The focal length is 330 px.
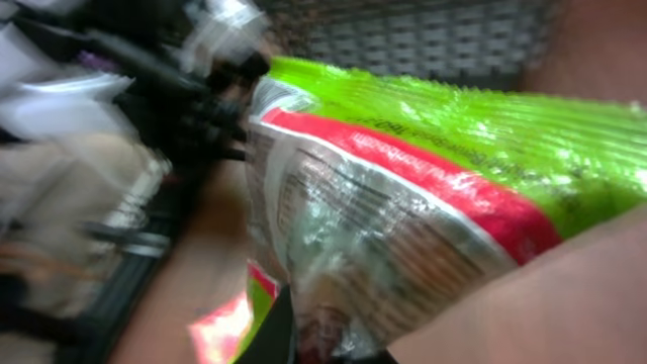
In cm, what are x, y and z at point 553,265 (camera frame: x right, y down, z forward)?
(20.7, 7.5, 28.9)

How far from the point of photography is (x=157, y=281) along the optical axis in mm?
397

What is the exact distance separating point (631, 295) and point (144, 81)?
465 millimetres

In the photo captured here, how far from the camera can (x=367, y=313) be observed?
82mm

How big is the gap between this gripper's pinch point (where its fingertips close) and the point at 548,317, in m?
0.264

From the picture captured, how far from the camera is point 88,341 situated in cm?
35.3

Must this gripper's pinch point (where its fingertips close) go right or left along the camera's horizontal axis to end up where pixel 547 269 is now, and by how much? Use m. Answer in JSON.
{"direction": "right", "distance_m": 0.201}

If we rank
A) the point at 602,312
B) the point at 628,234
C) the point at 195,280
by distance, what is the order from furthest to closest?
1. the point at 195,280
2. the point at 628,234
3. the point at 602,312

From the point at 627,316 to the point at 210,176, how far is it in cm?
48.2

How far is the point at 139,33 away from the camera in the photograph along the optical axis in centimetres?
30.2

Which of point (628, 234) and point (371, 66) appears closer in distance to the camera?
point (628, 234)

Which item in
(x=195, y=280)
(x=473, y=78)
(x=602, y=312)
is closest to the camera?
(x=602, y=312)

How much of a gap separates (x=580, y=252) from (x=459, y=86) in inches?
9.86

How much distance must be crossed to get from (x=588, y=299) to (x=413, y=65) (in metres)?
0.315

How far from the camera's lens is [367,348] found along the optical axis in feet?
0.197

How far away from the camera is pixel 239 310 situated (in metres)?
0.340

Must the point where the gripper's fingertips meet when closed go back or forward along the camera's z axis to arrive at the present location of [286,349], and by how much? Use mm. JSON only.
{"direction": "back", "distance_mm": 33}

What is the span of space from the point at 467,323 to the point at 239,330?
214mm

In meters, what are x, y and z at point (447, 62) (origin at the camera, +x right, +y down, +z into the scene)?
(0.162, -0.152, 0.418)

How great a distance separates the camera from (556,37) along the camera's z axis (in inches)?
18.88

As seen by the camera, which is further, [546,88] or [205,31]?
[546,88]

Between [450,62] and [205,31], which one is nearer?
[205,31]

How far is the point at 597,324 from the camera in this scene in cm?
25.4

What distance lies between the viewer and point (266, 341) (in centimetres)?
6.2

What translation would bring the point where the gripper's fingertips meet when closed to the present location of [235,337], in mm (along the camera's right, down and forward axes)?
(-84, 120, 227)

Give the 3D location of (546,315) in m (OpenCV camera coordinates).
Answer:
(0.185, 0.111, 0.266)

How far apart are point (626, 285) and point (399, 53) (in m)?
0.329
